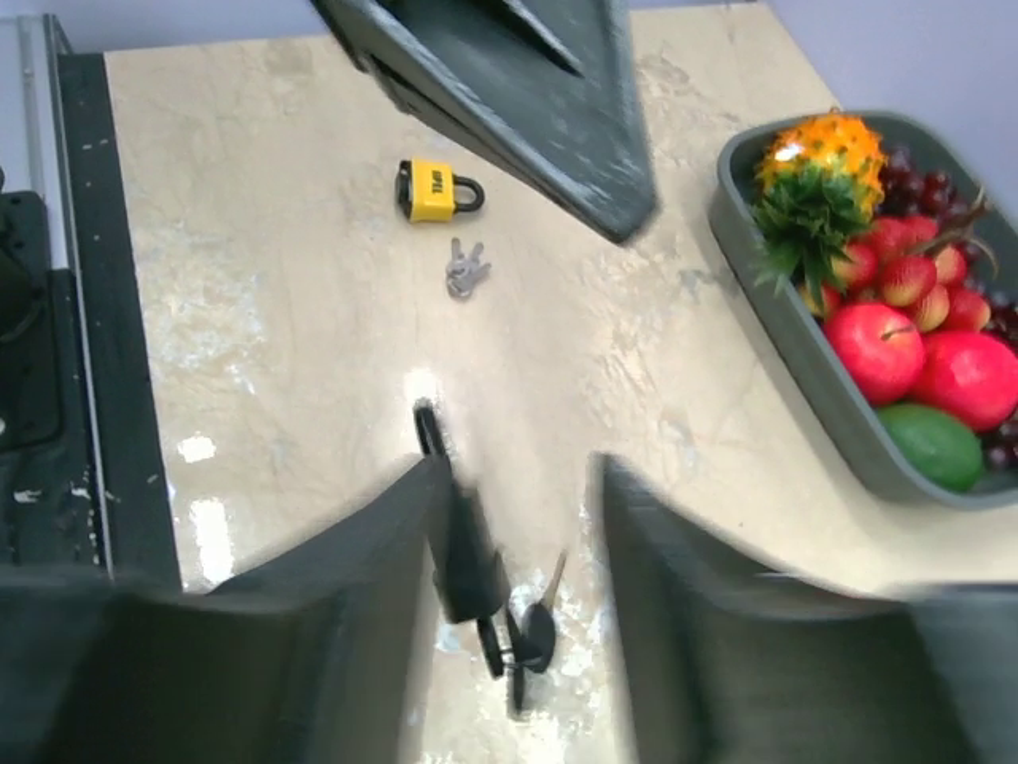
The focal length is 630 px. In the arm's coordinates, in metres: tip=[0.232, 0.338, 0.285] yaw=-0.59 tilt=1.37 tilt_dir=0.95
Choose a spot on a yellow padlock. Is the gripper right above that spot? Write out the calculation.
Yellow padlock: pixel (425, 183)
Going straight down, the gripper lands at: (445, 623)
Offset right in the picture ≈ -0.038 m
Offset up in the picture ≈ 0.320 m
Picture right, in the arm's axes = (cos(yaw), sin(yaw)) = (cos(-0.59), sin(-0.59)) = (0.831, -0.556)
Picture up, in the arm's axes = (-sin(yaw), cos(yaw)) = (0.556, 0.831)
Move = offset right × picture right + offset up × picture up = -0.038 × (0.831, -0.556) + 0.320 × (0.556, 0.831) = (0.146, 0.287) m
New position = tip + move = (0.232, 0.338) + (0.146, 0.287) = (0.378, 0.625) m
Length of the move = √(0.146² + 0.287²) = 0.322 m
Lined up (within 0.02 m)? 0.322 ≥ 0.02, so no
